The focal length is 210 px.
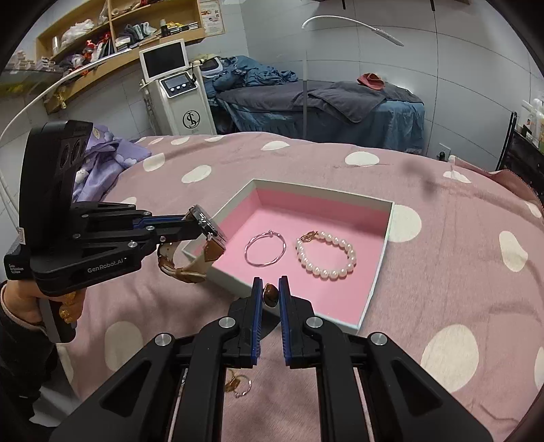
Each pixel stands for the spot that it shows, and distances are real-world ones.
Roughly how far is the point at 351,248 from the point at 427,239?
10.4cm

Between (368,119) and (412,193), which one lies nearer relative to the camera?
(412,193)

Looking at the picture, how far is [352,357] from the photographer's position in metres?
0.062

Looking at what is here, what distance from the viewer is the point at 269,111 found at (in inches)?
42.88

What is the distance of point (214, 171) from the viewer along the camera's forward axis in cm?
43.2

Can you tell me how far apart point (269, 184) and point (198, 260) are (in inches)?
7.10

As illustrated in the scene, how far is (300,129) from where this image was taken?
939 mm

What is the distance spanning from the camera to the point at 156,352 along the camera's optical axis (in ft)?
0.191

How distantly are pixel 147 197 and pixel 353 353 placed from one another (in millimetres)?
477

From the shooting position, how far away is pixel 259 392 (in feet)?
0.457

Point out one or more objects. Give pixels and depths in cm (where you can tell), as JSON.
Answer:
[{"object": "silver bangle", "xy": [265, 251]}, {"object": "gold ring", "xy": [238, 384]}, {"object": "small brown stone earring", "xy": [270, 294], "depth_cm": 11.9}, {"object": "silver watch", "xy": [207, 224], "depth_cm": 15.2}, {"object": "pale green box", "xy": [381, 252]}, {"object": "purple cloth", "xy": [109, 160], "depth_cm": 50.0}]

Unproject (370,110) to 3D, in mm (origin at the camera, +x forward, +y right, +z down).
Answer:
(638, 378, -453)

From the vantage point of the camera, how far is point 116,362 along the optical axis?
0.154 meters

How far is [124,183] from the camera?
1.595ft

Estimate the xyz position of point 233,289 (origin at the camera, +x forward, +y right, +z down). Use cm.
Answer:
(21.0, -4.0, 6.3)

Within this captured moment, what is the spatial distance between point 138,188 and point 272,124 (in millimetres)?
915

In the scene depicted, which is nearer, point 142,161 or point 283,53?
point 142,161

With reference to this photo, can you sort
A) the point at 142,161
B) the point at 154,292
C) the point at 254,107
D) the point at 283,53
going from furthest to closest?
the point at 283,53, the point at 254,107, the point at 142,161, the point at 154,292
